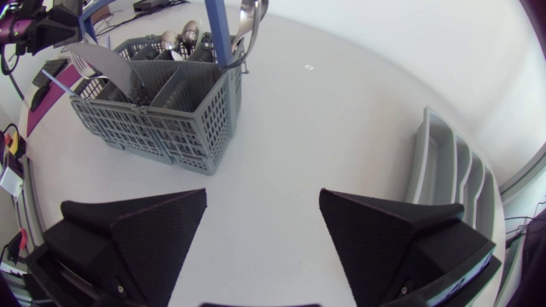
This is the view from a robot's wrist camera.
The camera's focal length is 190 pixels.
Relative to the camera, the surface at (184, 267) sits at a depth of 0.17 metres.
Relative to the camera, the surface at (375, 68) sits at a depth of 0.44 metres.
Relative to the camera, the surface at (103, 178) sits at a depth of 0.22 metres.
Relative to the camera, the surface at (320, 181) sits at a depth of 0.25 metres.
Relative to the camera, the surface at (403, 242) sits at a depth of 0.05 metres.
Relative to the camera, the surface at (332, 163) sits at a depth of 0.27 metres.
